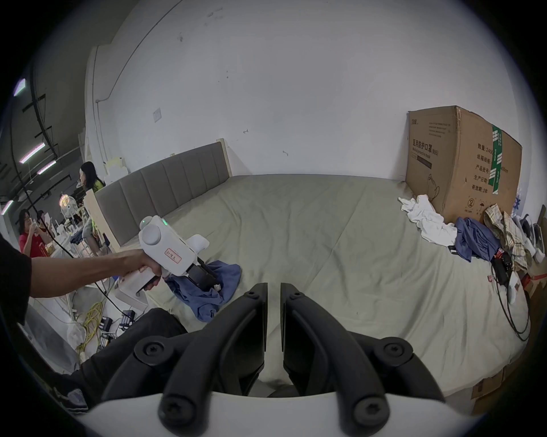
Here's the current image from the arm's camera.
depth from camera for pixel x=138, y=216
Around 76.4 cm.
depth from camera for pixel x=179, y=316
Around 32.8 cm.
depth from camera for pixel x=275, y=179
Around 118.9 cm.
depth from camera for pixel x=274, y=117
Around 109.0 cm.
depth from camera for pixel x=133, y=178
Around 71.1 cm.
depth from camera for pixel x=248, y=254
Around 51.1 cm.
